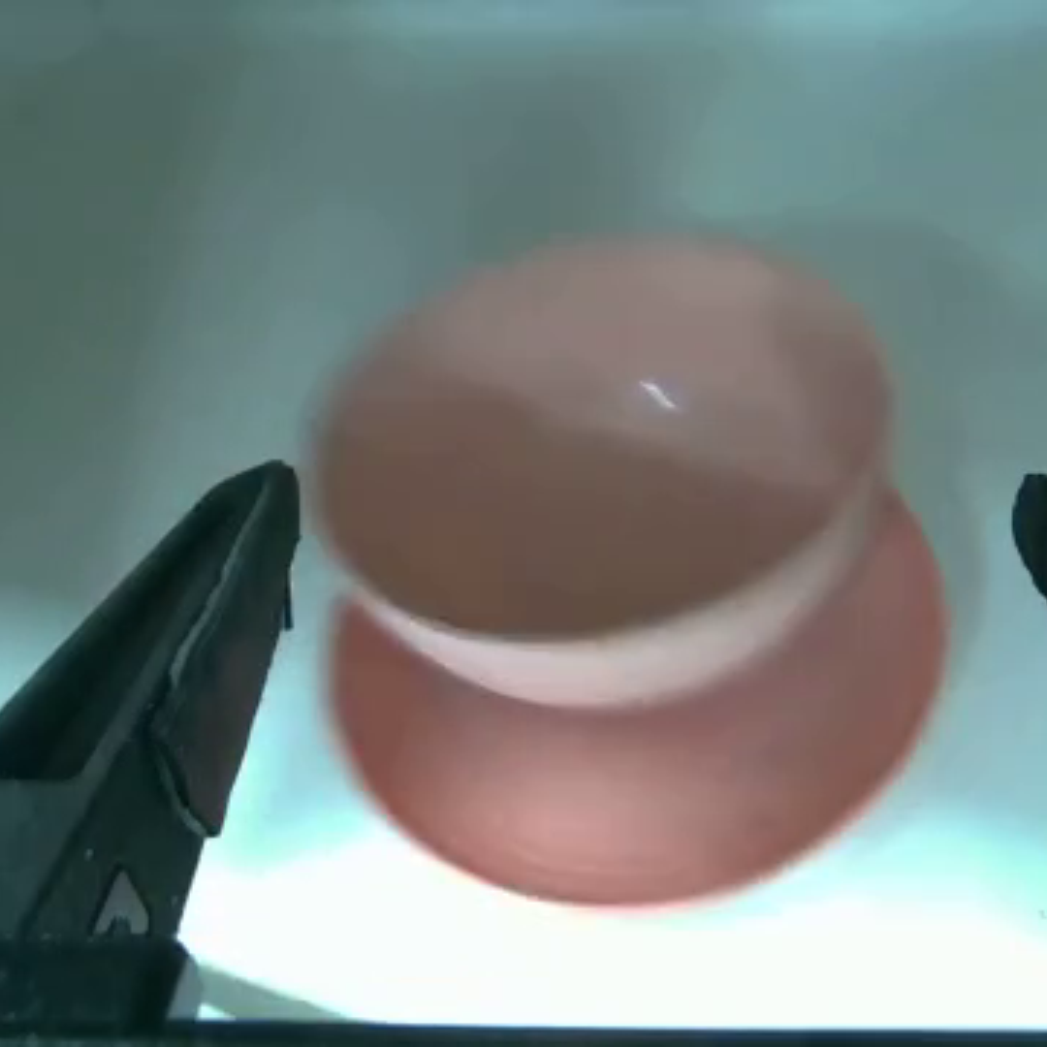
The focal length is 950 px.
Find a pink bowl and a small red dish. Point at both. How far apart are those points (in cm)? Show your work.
Pink bowl: at (600, 469), depth ≈ 29.1 cm
Small red dish: at (644, 804), depth ≈ 24.4 cm
Offset in the image plane ≈ 9.0 cm
Depth offset = 29.1 − 24.4 = 4.7 cm
Total distance = √(offset in the image plane² + depth offset²) = √(9.0² + 4.7²) = 10.2 cm
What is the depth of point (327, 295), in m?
0.424
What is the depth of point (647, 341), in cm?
28.8
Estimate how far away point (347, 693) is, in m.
0.271
